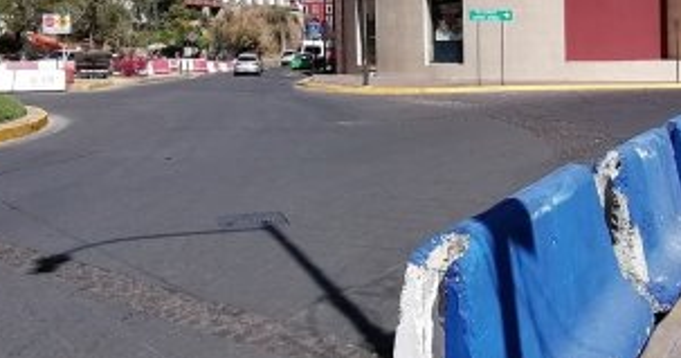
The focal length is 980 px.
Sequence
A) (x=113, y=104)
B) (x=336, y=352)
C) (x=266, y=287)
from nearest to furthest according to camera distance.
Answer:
1. (x=336, y=352)
2. (x=266, y=287)
3. (x=113, y=104)

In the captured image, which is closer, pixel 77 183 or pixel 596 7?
pixel 77 183

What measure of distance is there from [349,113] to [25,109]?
741cm

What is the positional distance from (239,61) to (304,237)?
5956 centimetres

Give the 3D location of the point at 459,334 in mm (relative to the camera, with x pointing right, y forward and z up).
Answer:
(394, 3194, -512)

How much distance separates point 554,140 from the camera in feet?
50.6

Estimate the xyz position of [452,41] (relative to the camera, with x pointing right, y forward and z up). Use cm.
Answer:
(498, 4312, 606)

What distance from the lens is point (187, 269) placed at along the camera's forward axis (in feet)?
22.6

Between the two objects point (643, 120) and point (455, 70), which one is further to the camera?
point (455, 70)

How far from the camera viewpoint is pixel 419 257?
3.29 m

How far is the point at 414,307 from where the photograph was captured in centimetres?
327

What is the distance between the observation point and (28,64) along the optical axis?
1708 inches

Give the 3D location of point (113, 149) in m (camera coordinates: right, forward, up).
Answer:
(-3.56, 15.54, 0.45)

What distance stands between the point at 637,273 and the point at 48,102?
2840 cm

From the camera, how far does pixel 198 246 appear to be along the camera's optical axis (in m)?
7.68

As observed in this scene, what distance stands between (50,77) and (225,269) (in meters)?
37.6

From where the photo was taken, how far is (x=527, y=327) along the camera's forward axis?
365 centimetres

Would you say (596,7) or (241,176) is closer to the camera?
(241,176)

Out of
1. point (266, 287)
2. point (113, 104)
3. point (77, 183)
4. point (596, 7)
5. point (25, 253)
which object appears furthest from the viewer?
point (596, 7)

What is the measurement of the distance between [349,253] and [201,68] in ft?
245

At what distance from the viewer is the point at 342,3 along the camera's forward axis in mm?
53469

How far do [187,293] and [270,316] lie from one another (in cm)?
79

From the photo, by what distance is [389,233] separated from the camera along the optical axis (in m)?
7.97
